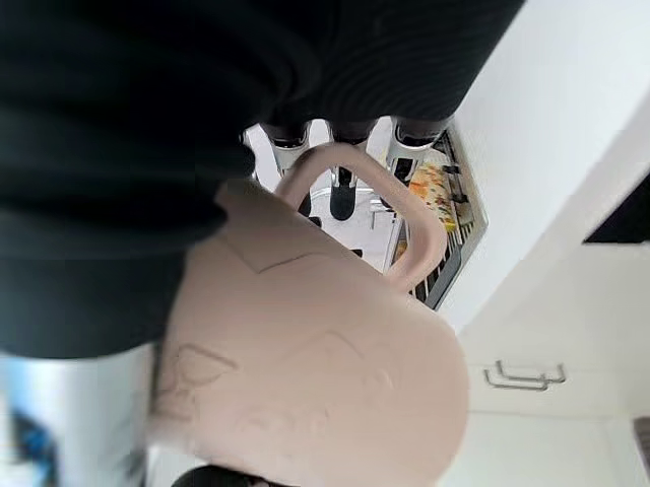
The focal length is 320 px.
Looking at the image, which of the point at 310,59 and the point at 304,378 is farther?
the point at 304,378

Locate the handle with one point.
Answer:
[406, 218]

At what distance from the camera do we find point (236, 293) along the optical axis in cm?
7.9

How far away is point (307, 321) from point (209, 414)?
0.108 ft

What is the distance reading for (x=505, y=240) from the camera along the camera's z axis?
1.125ft

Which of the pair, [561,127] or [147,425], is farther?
[561,127]

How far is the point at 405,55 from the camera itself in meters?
0.06

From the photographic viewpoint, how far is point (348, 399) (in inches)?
3.26

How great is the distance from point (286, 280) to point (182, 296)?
2.6cm

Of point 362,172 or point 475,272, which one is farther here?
point 475,272

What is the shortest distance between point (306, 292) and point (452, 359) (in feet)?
0.15

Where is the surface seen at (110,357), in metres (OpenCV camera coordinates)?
(-0.038, 0.019, 0.061)

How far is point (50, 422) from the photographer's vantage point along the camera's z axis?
58mm

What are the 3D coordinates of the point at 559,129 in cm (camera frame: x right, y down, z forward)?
(20.9, -11.0, 26.8)

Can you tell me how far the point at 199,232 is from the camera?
0.201ft

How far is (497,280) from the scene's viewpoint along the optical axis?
371mm

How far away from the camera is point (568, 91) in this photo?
0.26 meters

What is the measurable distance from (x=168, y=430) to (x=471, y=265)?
1.373ft
